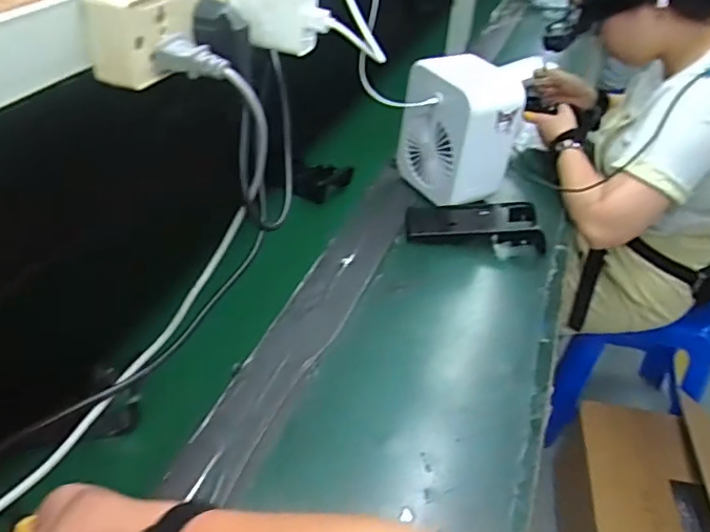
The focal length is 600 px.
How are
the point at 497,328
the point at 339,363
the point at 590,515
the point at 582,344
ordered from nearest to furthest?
the point at 339,363 → the point at 497,328 → the point at 590,515 → the point at 582,344

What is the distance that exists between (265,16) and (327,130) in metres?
0.66

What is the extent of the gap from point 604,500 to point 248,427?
2.960 feet

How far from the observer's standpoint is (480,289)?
2.918 feet

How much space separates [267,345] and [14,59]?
0.48 m

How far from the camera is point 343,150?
107.2 cm

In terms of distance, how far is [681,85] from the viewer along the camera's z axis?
98.6cm

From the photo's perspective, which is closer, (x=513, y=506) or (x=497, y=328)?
(x=513, y=506)

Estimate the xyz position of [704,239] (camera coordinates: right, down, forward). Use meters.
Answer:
(0.670, -0.052, 1.152)

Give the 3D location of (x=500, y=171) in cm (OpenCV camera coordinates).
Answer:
(25.1, -16.3, 103.4)

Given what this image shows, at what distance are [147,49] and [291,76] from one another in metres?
0.72

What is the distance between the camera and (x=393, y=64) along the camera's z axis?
1.54 meters

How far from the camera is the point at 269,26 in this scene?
0.41 meters

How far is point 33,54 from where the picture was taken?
31.5 centimetres

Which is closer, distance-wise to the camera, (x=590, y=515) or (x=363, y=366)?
(x=363, y=366)

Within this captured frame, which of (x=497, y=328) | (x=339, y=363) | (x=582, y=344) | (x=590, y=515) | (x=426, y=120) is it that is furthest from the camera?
(x=582, y=344)

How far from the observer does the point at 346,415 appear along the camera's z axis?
64.4 centimetres

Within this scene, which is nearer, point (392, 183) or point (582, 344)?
point (392, 183)

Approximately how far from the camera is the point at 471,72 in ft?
3.05

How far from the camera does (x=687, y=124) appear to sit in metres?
0.93

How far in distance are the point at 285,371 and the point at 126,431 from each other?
182mm

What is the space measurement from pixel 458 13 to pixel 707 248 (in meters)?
0.76

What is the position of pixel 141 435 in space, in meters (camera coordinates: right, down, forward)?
(-0.230, 0.183, 0.639)
